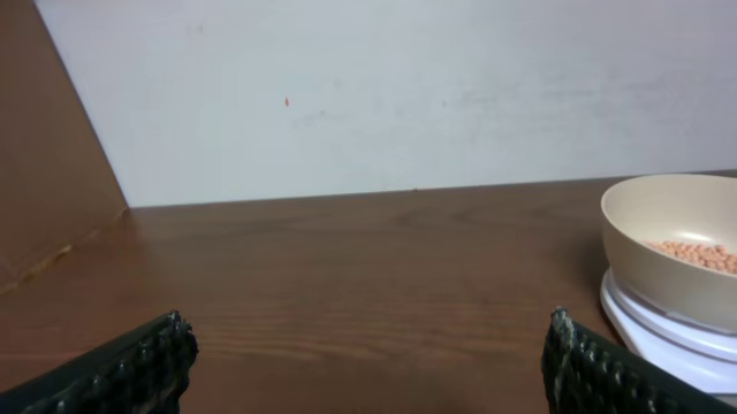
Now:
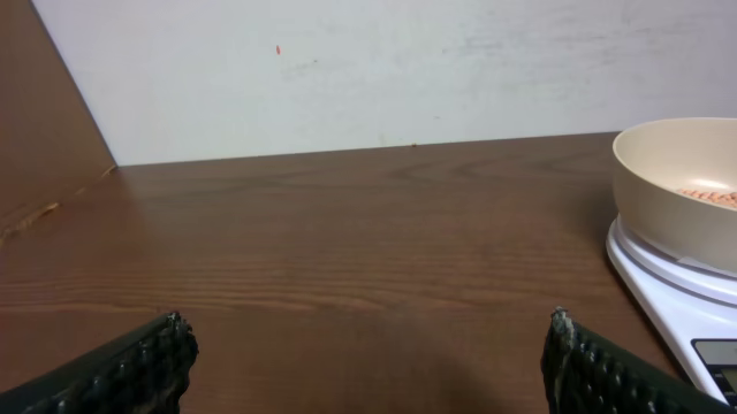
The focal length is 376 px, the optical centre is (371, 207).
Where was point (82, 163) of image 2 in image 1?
[96, 206]
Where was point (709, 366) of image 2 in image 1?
out of view
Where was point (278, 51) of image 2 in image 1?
[286, 102]
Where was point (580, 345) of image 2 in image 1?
on the gripper
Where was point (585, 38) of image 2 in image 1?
[574, 93]
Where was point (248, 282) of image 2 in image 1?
[256, 329]
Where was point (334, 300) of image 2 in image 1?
[339, 349]
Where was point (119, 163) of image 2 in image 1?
[131, 205]
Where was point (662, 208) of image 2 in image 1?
[647, 265]
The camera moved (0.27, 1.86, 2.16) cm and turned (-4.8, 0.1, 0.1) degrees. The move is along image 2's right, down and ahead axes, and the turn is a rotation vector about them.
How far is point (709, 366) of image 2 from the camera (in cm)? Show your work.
Match in image 1: out of view, so can't triangulate
Depth ≈ 22.4 cm
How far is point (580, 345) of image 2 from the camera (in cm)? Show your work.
Match in image 1: it moves with the camera, so can't triangulate
Depth ≈ 8.3 cm
